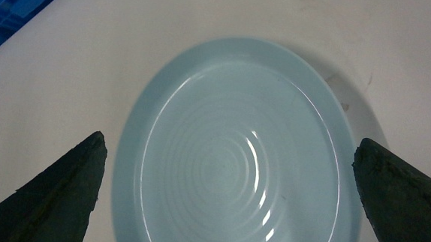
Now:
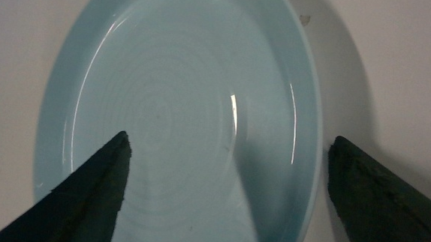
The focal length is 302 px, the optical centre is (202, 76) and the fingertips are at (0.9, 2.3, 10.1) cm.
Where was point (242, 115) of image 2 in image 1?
[296, 173]
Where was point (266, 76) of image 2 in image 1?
[315, 145]
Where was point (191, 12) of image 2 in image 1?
[253, 87]
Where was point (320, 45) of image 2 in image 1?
[356, 127]
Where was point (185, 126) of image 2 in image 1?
[247, 176]
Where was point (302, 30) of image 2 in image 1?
[343, 114]
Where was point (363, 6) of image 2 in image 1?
[387, 104]
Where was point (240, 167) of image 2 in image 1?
[294, 213]
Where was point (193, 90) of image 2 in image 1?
[255, 148]
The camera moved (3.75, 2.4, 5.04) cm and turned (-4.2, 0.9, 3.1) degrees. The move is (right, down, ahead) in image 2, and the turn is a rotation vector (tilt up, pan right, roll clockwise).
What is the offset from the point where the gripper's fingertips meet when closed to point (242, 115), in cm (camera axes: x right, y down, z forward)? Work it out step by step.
Same point in image 1: (296, 173)
Lens distortion: small
Corrected for the turn = (296, 173) rotated by (4.2, -0.9, -3.1) degrees = (293, 144)
Disparity in x = 293 - 242 = 51 px
Pixels from centre = 293 - 202 = 91 px
Depth = (focal length · move right - pixels from centre · move ahead) / disparity = (302 · 3.75 - 91 · 5.04) / 51 = (1132.5 - 458.64) / 51 = 673.86 / 51 = 13.2 cm
Right of the camera = (x - centre x) · depth / focal length = (242 - 202) · 13.2 / 302 = 1.7 cm
Down from the camera = (y - centre y) · depth / focal length = (115 - 76) · 13.2 / 302 = 1.7 cm
From the fingertips = (right, down, depth) - fingertips = (1.7, 1.7, 13.2) - (0.9, 2.3, 10.1) = (0.8, -0.6, 3.1) cm
Between the fingers? no
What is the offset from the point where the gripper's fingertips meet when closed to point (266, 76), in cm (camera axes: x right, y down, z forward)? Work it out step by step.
Same point in image 1: (315, 145)
Lens distortion: small
Corrected for the turn = (315, 145) rotated by (4.2, -0.9, -3.1) degrees = (311, 116)
Disparity in x = 311 - 266 = 45 px
Pixels from centre = 311 - 202 = 109 px
Depth = (focal length · move right - pixels from centre · move ahead) / disparity = (302 · 3.75 - 109 · 5.04) / 45 = (1132.5 - 549.36) / 45 = 583.14 / 45 = 13.0 cm
Right of the camera = (x - centre x) · depth / focal length = (266 - 202) · 13.0 / 302 = 2.8 cm
Down from the camera = (y - centre y) · depth / focal length = (76 - 76) · 13.0 / 302 = 0.0 cm
From the fingertips = (right, down, depth) - fingertips = (2.8, 0.0, 13.0) - (0.9, 2.3, 10.1) = (1.9, -2.3, 2.9) cm
Between the fingers? no
